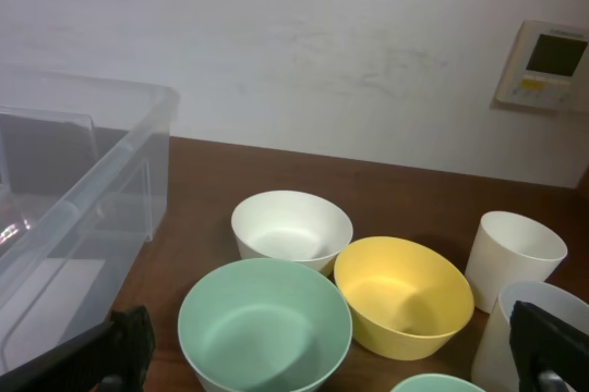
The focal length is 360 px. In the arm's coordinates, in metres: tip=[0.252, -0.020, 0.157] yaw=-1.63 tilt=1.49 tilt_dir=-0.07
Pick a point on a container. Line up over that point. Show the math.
Container: at (72, 130)
Going straight down, the gripper lands: below the picture
Error right in the picture ≈ -0.261 m
Error up in the picture ≈ 0.291 m
Picture right, in the arm's axes = (cos(yaw), sin(yaw)) = (cos(-1.63), sin(-1.63)) = (-0.059, -0.998)
Picture up, in the arm's axes = (-sin(yaw), cos(yaw)) = (0.998, -0.059)
Move = error right × picture right + error up × picture up = -0.261 × (-0.059, -0.998) + 0.291 × (0.998, -0.059) = (0.306, 0.243) m
Target = tip + move = (0.252, -0.020) + (0.306, 0.243) = (0.558, 0.223) m
Distance to move = √(0.306² + 0.243²) = 0.391 m
Lined up before the move (within 0.02 m)? 0.391 ≥ 0.02, so no
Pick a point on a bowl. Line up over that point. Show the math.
Bowl: at (405, 288)
Going straight down, the gripper lands: below the picture
Error right in the picture ≈ 0.105 m
Error up in the picture ≈ 0.199 m
Picture right, in the arm's axes = (cos(yaw), sin(yaw)) = (cos(-1.63), sin(-1.63)) = (-0.059, -0.998)
Picture up, in the arm's axes = (-sin(yaw), cos(yaw)) = (0.998, -0.059)
Move = error right × picture right + error up × picture up = 0.105 × (-0.059, -0.998) + 0.199 × (0.998, -0.059) = (0.192, -0.117) m
Target = tip + move = (0.252, -0.020) + (0.192, -0.117) = (0.444, -0.137) m
Distance to move = √(0.192² + (-0.117)²) = 0.225 m
Lined up before the move (within 0.02 m)? 0.225 ≥ 0.02, so no
